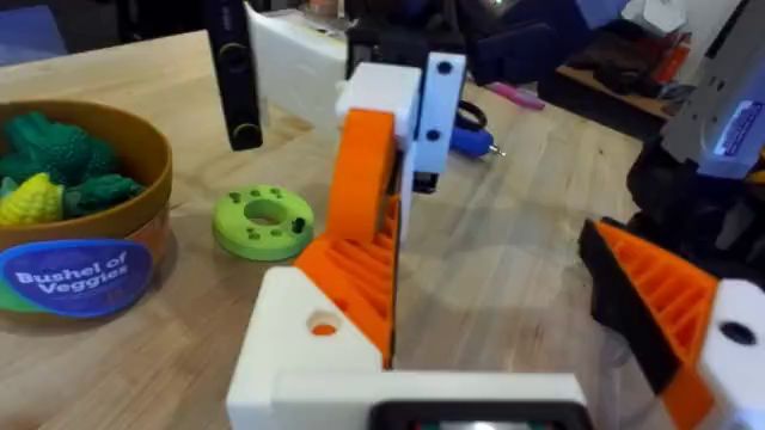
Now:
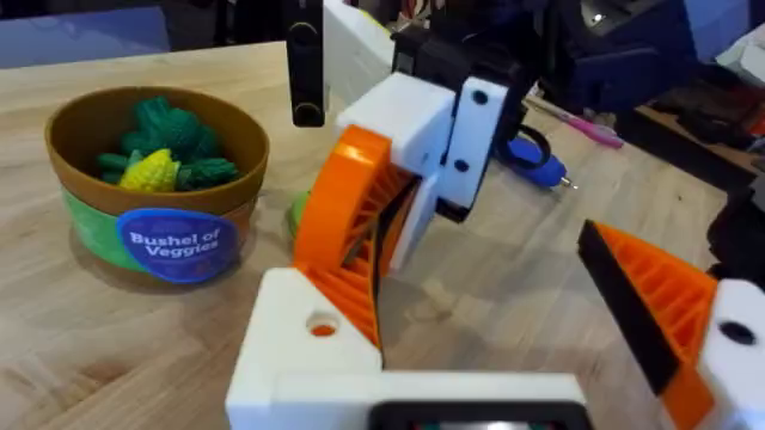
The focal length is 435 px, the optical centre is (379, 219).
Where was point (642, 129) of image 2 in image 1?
[563, 88]
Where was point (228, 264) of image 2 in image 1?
[145, 287]
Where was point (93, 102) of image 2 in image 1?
out of view
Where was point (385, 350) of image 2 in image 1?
hidden
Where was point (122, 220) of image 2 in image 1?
[2, 260]
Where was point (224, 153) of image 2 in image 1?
[123, 166]
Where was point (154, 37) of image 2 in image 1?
[47, 40]
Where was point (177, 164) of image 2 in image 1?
[60, 188]
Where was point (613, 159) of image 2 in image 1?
[537, 121]
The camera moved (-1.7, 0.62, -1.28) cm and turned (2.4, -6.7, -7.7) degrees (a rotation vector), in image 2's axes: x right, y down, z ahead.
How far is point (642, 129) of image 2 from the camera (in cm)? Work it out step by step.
Same point in image 1: (563, 88)
Lens distortion: small
Without the rotation = (563, 88) rotated by (-2.4, 6.7, 7.7) degrees = (640, 131)
Shift in x = 640 − 642 = -2 px, too small to triangulate
Depth by eye ≈ 176.3 cm
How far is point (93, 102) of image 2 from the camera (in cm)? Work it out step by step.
Same point in image 1: out of view, so can't triangulate
Depth by eye ≈ 31.1 cm
